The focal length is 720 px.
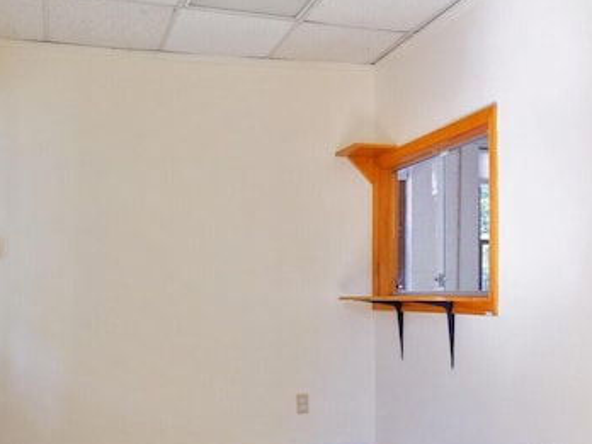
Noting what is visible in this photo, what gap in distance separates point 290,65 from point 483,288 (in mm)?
1896

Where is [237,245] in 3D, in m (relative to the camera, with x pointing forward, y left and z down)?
(4.25, 0.35, 0.14)

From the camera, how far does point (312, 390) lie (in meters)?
4.25

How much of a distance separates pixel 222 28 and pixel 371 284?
1719mm

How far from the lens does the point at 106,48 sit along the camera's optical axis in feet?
13.7

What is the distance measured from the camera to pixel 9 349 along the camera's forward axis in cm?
387

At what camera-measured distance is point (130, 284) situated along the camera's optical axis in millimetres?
4074

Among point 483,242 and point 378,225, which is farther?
point 378,225

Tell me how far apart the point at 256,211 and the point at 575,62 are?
6.91ft

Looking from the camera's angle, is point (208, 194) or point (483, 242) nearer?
point (483, 242)

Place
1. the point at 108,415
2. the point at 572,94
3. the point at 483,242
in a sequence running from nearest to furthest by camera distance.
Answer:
1. the point at 572,94
2. the point at 483,242
3. the point at 108,415

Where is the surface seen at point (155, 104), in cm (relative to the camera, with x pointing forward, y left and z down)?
(422, 81, -67)

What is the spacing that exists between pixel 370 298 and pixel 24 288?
1915mm

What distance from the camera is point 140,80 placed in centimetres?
421

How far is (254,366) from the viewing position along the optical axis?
419cm

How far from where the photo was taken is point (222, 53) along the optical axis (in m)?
4.27

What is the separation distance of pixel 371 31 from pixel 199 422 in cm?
238

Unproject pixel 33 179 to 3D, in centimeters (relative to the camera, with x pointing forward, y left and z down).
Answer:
(400, 145, -23)

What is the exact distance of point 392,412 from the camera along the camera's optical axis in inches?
161

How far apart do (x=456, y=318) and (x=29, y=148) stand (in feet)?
8.10

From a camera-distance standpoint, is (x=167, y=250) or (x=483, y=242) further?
(x=167, y=250)

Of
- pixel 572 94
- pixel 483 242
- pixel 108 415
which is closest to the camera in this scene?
pixel 572 94

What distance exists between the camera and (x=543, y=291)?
2.79 meters
